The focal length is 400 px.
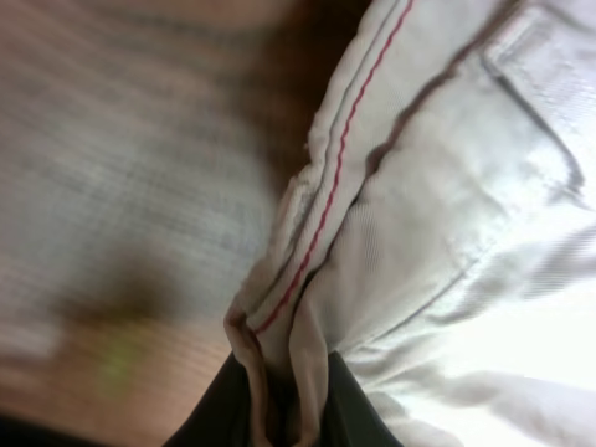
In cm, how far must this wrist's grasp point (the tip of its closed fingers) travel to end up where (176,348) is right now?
8.5

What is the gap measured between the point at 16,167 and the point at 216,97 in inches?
2.55

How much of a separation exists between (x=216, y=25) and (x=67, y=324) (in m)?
0.12

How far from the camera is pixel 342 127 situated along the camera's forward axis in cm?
11.3

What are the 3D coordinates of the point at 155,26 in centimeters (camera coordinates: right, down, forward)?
(-3.7, -5.1, 10.4)

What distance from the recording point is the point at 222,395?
6.8 cm

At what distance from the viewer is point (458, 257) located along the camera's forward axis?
0.445 ft

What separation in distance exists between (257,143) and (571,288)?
124 mm

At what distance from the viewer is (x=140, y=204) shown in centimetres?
12.9

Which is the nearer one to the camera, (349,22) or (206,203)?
(349,22)

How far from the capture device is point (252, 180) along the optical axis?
12.9 centimetres

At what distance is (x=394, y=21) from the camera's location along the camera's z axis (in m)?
0.11

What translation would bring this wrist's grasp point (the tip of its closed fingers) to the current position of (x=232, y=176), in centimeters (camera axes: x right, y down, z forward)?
(-1.7, -4.9, 3.2)

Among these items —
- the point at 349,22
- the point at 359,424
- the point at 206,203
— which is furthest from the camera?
the point at 206,203

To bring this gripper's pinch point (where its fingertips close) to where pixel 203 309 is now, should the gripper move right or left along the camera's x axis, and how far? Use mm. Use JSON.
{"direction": "left", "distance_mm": 33}

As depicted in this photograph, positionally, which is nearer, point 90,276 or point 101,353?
point 90,276

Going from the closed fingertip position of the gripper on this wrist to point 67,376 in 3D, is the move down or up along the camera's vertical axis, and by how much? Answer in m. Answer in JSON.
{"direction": "down", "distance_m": 0.032}

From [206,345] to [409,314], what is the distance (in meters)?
0.08

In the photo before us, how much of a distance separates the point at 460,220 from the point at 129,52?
0.11m

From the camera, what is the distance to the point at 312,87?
116 mm

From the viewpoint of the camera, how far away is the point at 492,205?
0.13 metres

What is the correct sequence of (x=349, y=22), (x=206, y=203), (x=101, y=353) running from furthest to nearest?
(x=101, y=353)
(x=206, y=203)
(x=349, y=22)

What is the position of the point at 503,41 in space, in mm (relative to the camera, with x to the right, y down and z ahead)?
(57, -51, 113)

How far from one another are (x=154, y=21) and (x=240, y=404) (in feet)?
0.31

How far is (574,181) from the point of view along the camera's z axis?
0.432 ft

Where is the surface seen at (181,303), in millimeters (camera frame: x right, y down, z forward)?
(-44, 31, 152)

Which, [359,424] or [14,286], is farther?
[14,286]
